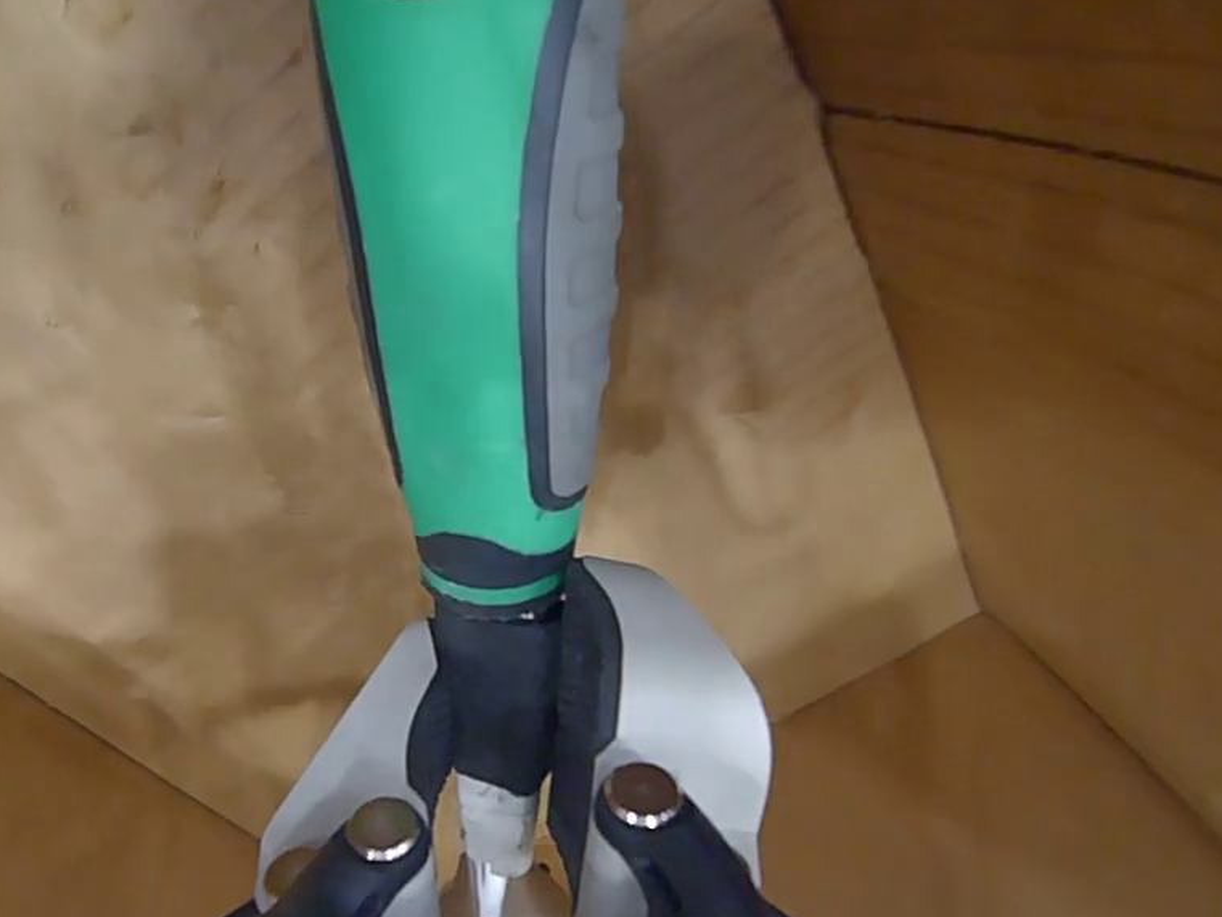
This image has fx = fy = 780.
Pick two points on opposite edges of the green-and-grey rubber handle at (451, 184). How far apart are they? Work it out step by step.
Real size ≈ 2.8 cm
Opposite edges: (342, 196), (617, 168)
Size in the image = sqrt((617 - 342)^2 + (196 - 168)^2) = 276 px
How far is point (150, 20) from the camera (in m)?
0.12
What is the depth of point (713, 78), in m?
0.14
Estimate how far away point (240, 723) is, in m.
0.21
